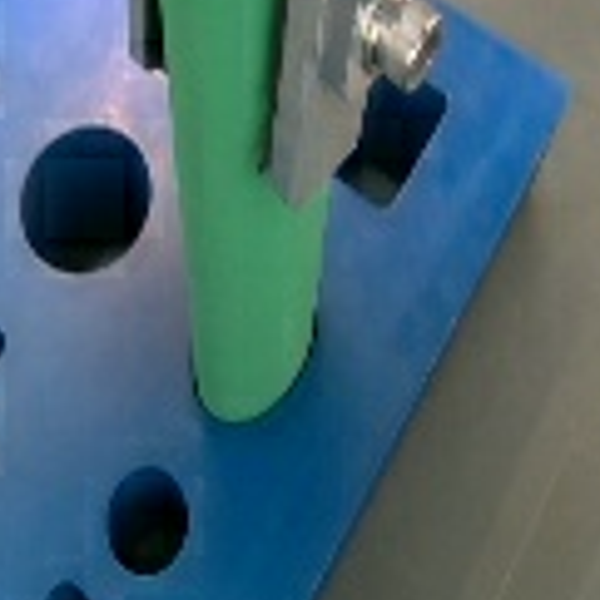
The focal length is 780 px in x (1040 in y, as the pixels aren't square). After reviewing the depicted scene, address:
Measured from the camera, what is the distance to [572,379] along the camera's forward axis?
0.290 meters

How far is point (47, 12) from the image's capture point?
271 millimetres

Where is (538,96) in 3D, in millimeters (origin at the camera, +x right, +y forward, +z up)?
(79, 270, 51)

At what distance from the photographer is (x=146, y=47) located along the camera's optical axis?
0.147 m

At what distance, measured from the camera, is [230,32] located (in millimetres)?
125

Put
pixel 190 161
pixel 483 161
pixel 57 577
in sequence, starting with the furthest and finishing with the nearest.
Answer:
pixel 483 161
pixel 57 577
pixel 190 161

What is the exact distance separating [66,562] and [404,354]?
0.346 feet

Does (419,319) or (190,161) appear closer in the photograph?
(190,161)

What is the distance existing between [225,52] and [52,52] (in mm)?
161

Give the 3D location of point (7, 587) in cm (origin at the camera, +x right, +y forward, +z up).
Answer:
(-7.8, 20.3, -5.8)

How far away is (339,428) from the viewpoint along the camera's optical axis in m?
0.225

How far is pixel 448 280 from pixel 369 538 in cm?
7.1

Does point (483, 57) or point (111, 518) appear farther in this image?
point (483, 57)

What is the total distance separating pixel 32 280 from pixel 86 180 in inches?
1.88

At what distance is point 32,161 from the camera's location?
0.817ft

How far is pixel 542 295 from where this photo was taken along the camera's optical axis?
0.301m

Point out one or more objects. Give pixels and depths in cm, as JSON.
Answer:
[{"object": "peg", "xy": [245, 151], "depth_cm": 14.6}, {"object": "block", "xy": [314, 547], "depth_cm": 21.3}]

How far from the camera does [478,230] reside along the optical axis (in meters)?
0.251
